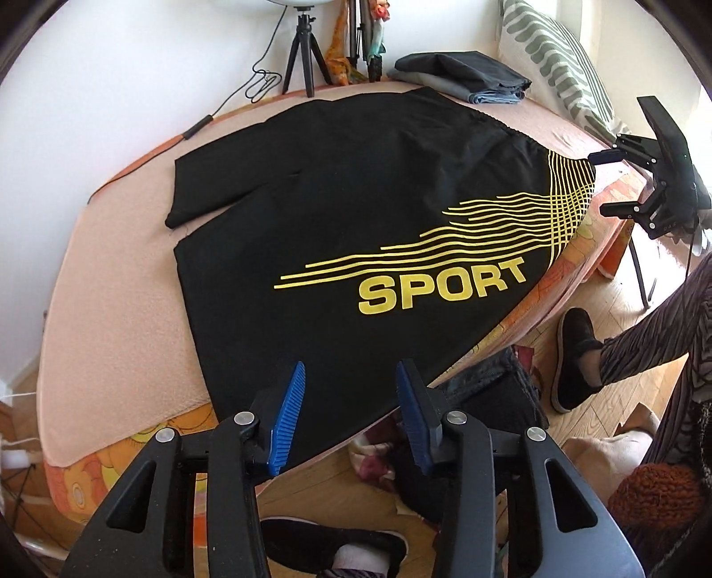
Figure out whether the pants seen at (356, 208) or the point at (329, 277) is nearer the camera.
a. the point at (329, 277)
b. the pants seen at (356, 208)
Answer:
a
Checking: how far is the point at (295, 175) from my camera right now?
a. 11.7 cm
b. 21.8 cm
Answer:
b
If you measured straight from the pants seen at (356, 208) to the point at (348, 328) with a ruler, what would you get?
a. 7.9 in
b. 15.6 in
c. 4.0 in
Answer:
c
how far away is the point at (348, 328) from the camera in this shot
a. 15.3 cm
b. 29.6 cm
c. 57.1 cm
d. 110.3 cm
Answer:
a
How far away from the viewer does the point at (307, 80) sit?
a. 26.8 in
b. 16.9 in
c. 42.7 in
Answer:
b
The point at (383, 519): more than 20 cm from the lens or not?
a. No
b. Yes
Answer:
b
